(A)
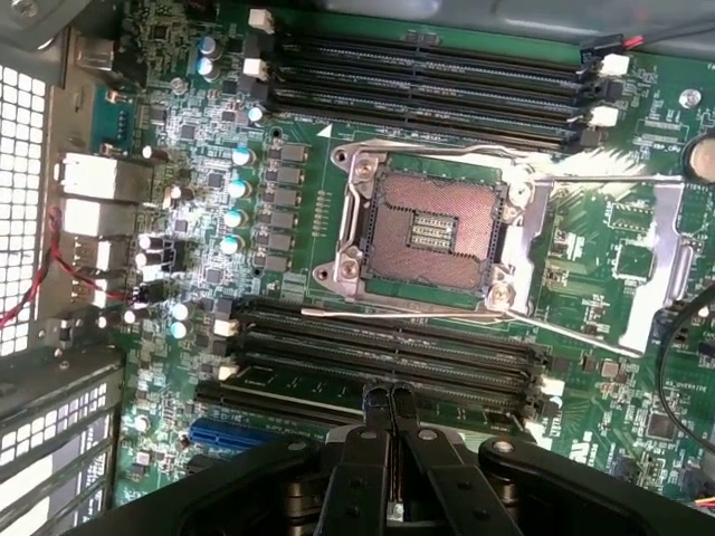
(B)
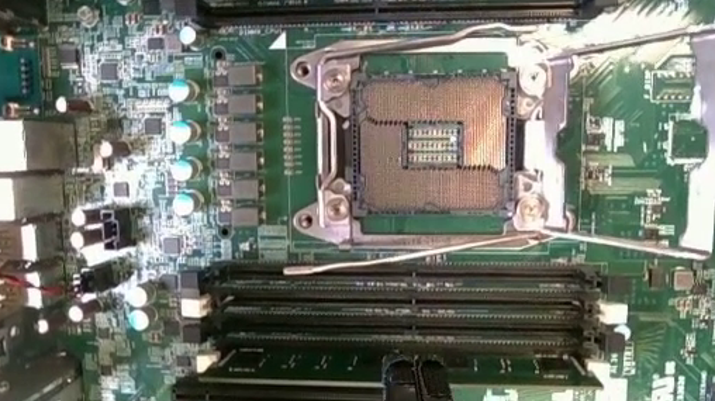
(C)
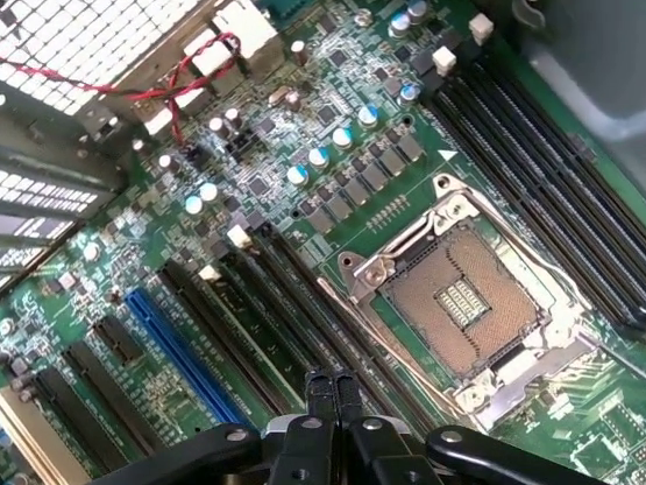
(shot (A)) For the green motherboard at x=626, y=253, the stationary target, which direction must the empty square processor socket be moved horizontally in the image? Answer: right
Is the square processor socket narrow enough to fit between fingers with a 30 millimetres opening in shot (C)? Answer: no
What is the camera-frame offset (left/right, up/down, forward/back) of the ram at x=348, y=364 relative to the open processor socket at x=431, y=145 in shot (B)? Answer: 30 millimetres to the left, 79 millimetres down, 2 millimetres back
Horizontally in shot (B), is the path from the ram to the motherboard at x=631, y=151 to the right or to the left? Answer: right
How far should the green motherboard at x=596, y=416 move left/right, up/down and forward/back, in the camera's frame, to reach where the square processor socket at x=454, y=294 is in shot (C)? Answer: 63 millimetres to the left, 54 millimetres up, 4 millimetres forward
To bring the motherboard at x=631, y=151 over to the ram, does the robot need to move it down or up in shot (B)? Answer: down
